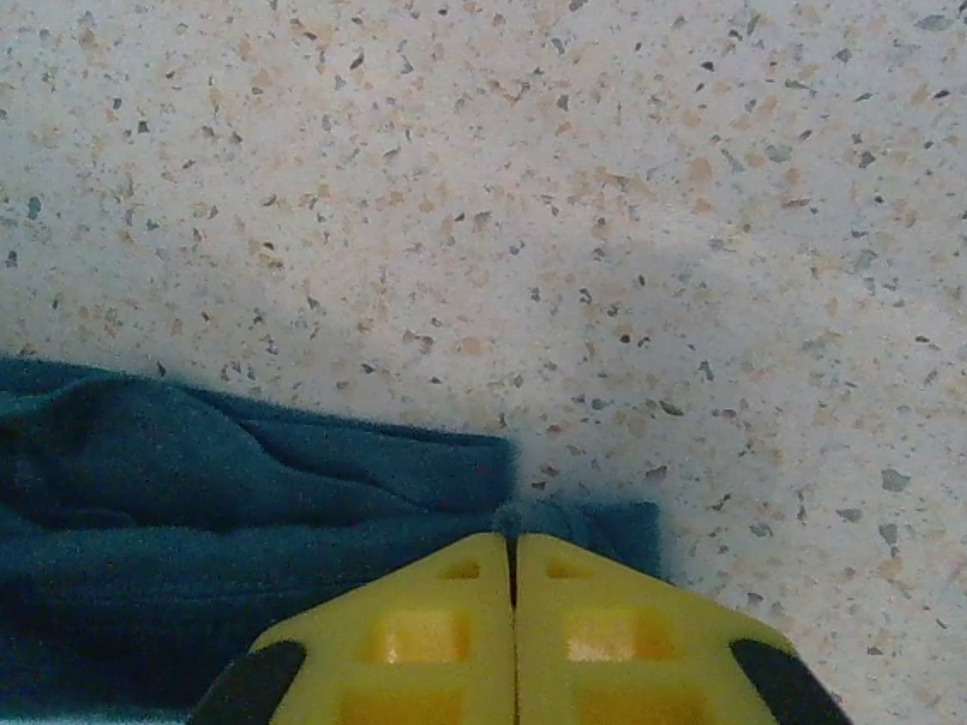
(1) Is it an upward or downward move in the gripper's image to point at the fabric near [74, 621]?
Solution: down
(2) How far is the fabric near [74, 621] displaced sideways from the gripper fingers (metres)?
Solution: left 0.070 metres
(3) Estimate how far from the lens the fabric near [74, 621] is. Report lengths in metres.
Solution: approximately 0.106 metres
